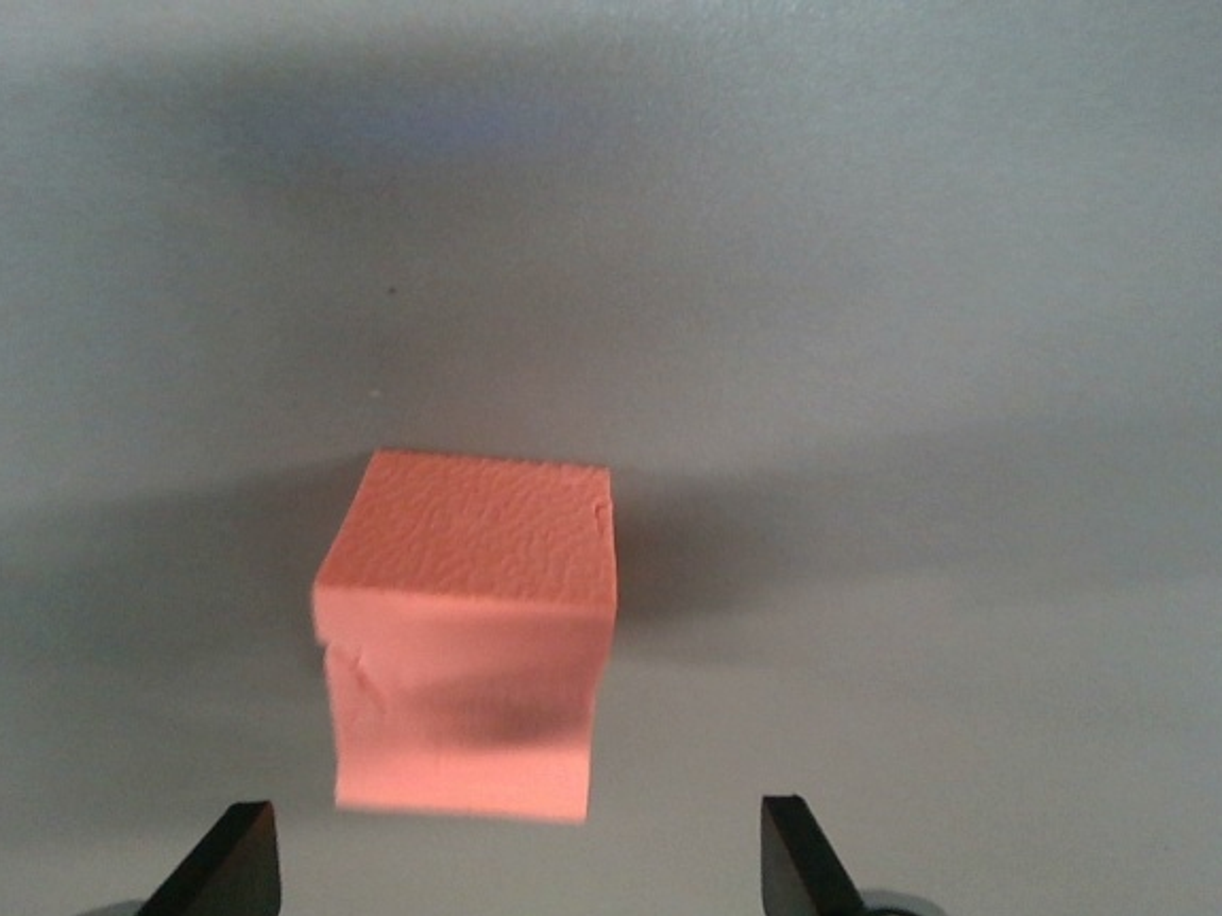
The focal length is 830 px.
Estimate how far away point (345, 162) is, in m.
0.176
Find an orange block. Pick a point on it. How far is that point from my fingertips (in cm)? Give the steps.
Where the fingertips would meet: at (520, 812), depth ~ 16.4 cm
Orange block: at (468, 574), depth ~ 17.5 cm
Ahead = object depth - fingertip depth = 17.5 - 16.4 = 1.1 cm
Right of the fingertips ~ -1.2 cm
Down from the fingertips ~ -4.7 cm
Distance = sqrt(ahead**2 + right**2 + down**2) = sqrt(1.1**2 + (-1.2)**2 + (-4.7)**2) = 5.0 cm
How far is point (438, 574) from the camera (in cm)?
17.3
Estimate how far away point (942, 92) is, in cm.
16.7
